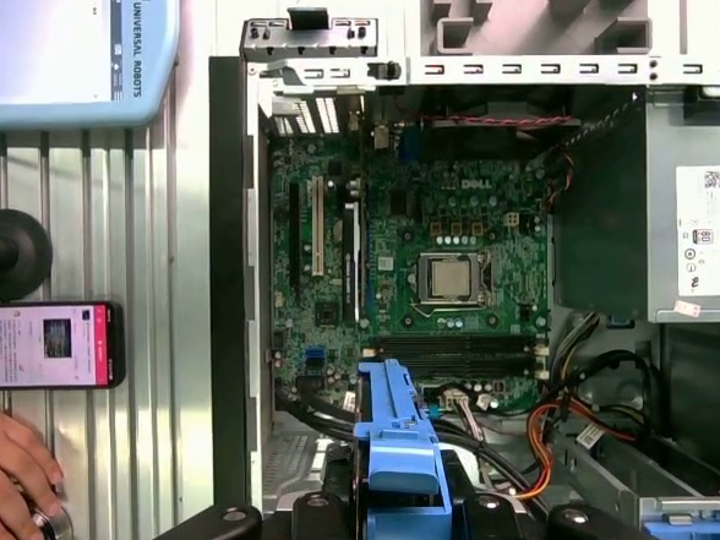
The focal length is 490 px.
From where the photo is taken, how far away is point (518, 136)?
0.32 metres

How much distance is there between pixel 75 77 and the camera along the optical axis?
41.6 centimetres

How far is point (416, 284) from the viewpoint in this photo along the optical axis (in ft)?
1.40

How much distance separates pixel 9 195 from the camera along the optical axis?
453mm

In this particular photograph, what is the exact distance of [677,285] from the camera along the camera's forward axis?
0.29 metres

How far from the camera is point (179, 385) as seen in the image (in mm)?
450

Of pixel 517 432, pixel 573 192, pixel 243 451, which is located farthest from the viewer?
pixel 517 432

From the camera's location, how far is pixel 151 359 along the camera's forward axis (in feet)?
1.48

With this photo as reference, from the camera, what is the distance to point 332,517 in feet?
0.33

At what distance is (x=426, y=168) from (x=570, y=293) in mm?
163

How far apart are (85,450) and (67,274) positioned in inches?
6.49

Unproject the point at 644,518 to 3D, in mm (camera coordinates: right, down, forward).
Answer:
(170, 149, 282)

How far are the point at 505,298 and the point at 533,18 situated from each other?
25.5 centimetres

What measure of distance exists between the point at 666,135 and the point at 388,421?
253 mm

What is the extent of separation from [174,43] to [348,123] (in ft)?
0.55

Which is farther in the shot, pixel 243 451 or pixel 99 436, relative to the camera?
pixel 99 436

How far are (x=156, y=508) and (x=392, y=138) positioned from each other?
0.40 meters

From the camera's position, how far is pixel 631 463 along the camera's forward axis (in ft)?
1.22

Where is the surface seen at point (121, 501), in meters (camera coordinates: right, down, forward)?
(-0.223, 0.217, 0.449)

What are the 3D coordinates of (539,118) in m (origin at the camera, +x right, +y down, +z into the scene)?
(0.106, -0.090, 0.284)

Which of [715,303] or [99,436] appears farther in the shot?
[99,436]

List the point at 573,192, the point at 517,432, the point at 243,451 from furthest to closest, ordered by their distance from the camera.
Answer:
the point at 517,432, the point at 573,192, the point at 243,451
